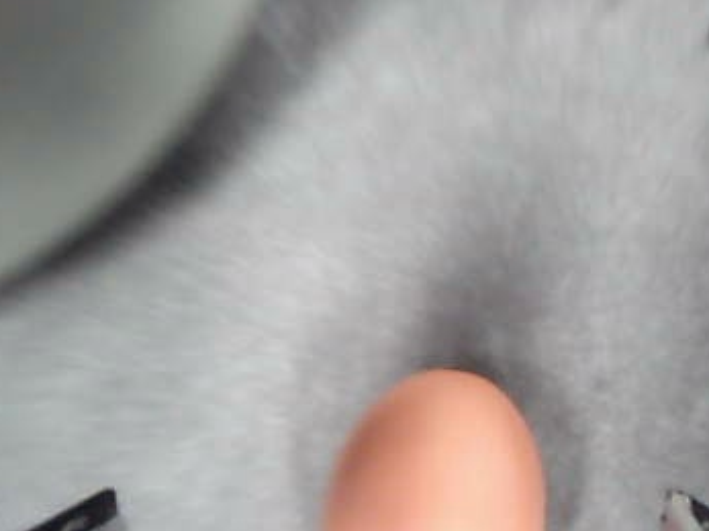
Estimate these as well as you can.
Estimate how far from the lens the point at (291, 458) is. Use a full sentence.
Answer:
Along the camera's viewing axis, the point at (291, 458) is 20.8 cm out.
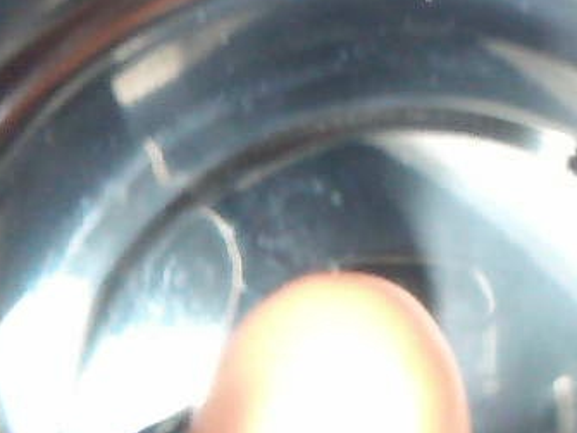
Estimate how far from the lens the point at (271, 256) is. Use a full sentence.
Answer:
Along the camera's viewing axis, the point at (271, 256) is 16.2 cm out.
